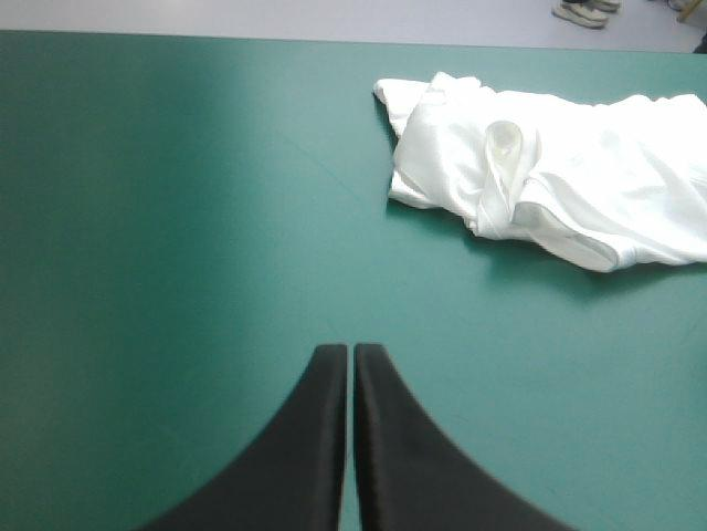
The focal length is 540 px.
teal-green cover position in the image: column 167, row 222
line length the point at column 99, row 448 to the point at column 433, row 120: 337 millimetres
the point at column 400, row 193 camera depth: 456 millimetres
